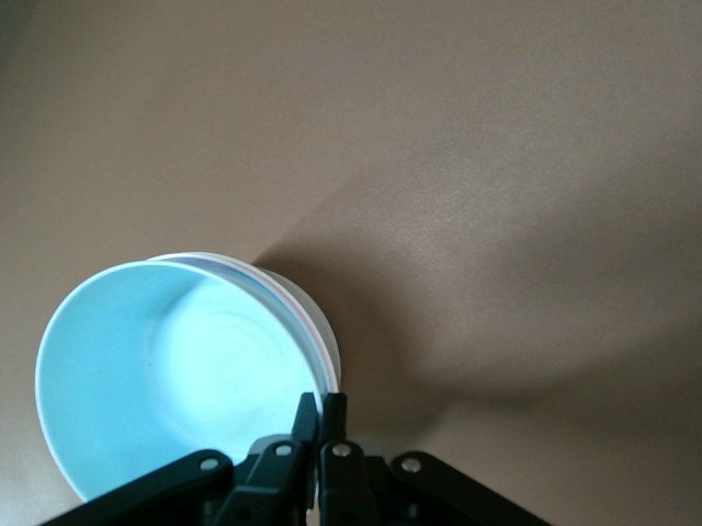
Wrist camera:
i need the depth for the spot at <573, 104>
15.7 cm
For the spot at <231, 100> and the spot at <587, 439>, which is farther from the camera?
the spot at <231, 100>
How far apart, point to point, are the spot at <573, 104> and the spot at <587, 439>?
12.9 cm
